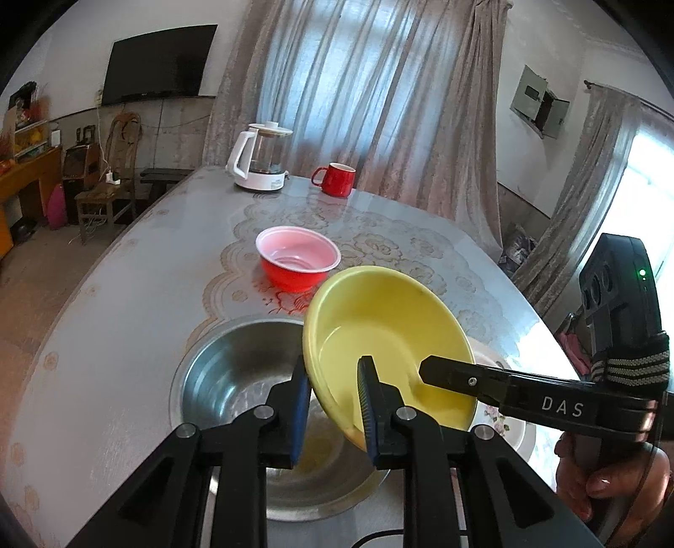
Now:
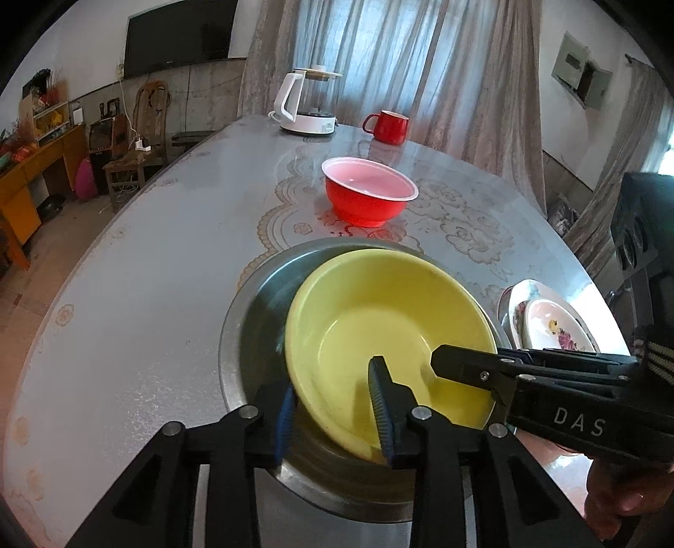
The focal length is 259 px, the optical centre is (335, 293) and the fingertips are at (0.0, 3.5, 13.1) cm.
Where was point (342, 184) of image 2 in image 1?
[270, 258]
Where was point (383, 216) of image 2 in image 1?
[308, 284]
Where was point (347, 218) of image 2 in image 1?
[278, 285]
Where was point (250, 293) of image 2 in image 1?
[189, 362]
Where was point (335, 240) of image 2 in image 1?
[260, 315]
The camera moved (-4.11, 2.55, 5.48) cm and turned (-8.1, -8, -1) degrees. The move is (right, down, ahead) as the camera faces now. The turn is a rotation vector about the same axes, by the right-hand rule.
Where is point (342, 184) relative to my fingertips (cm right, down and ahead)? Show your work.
Same point in image 1: (270, 258)
Lens distortion: too large to triangulate
Estimated depth ~ 24.5 cm
Right of the camera ~ 0.7 cm
Down from the camera ~ -11.1 cm
From the fingertips = (right, down, depth) - fingertips = (0.7, -11.1, 24.5) - (0.0, 3.5, 13.1) = (0.7, -14.6, 11.4) cm
Between the fingers? no
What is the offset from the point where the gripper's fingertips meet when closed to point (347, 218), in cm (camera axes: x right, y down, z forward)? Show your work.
Same point in image 1: (278, 285)
Lens distortion: small
Without the rotation = (278, 285) rotated by (8.1, 8, 1) degrees = (315, 248)
Disparity in x = 315 - 347 = -32 px
Pixels from centre = 315 - 335 = -20 px
Depth = (focal length * move right - pixels from centre * move ahead) / disparity = (259 * (-4.11) - (-20) * 5.48) / (-32) = (-1064.49 - (-109.6)) / (-32) = -954.89 / (-32) = 29.8 cm
Right of the camera ~ 1.5 cm
Down from the camera ~ -8.9 cm
From the fingertips = (right, down, depth) - fingertips = (1.5, -8.9, 29.8) - (0.0, 3.5, 13.1) = (1.5, -12.4, 16.7) cm
Between the fingers? no
